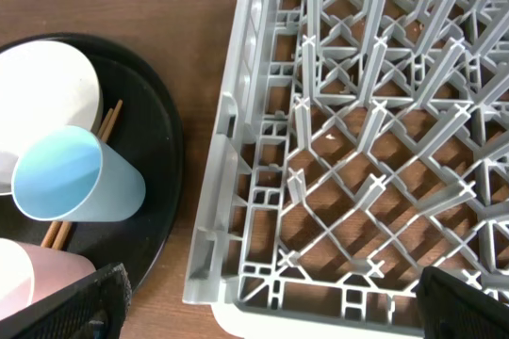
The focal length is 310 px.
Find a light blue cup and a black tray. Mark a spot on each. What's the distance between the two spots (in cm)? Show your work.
Light blue cup: pixel (78, 184), depth ≈ 28.4 cm
Black tray: pixel (126, 241), depth ≈ 29.9 cm
Difference across the image ≈ 6.9 cm
Depth difference = 29.9 - 28.4 = 1.5 cm
Straight-line distance = √(difference across the image² + depth difference²) = √(6.9² + 1.5²) = 7.1 cm
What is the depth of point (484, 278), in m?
0.24
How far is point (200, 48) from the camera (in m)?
0.36
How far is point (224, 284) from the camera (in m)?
0.22
